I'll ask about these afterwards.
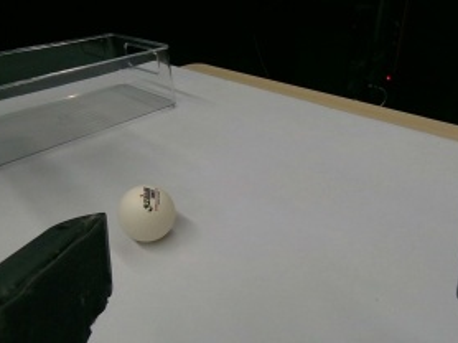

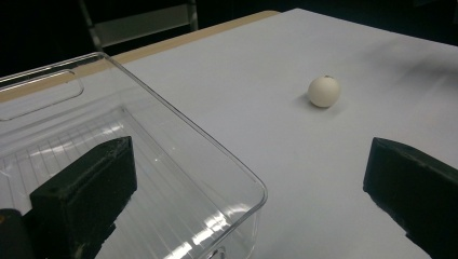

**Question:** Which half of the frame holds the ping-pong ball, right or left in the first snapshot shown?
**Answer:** left

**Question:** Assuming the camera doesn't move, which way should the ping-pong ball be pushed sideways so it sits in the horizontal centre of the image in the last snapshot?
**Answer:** left

